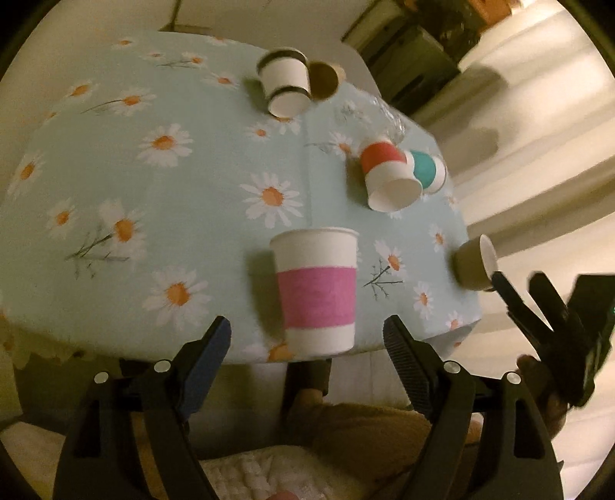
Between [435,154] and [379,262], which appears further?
[435,154]

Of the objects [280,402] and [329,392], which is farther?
[329,392]

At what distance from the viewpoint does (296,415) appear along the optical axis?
19.20 inches

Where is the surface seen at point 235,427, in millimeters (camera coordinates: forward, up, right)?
(479, -441, -191)

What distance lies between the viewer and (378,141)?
0.933 feet

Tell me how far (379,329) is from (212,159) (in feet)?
0.846

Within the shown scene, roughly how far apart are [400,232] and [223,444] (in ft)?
2.112

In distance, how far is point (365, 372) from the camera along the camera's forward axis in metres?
0.719

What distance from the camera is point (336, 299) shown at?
0.166 meters

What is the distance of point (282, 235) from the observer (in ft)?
0.566

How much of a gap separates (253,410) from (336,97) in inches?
29.01

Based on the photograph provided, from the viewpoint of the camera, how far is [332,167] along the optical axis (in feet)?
0.963

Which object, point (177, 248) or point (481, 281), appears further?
point (481, 281)

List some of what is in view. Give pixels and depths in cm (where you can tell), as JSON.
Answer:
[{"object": "black-striped cup", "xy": [286, 87], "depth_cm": 23.1}, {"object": "light blue daisy cloth", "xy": [154, 185], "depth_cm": 17.8}, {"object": "pink band", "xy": [317, 292]}, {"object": "red-banded cup", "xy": [386, 179], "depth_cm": 25.6}]

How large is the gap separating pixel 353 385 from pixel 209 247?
2.257 ft

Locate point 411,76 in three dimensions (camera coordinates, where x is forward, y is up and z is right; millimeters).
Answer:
(801, 855, 487)

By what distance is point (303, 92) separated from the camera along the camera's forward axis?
0.239m

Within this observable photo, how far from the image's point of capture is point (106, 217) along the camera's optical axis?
5.85 inches
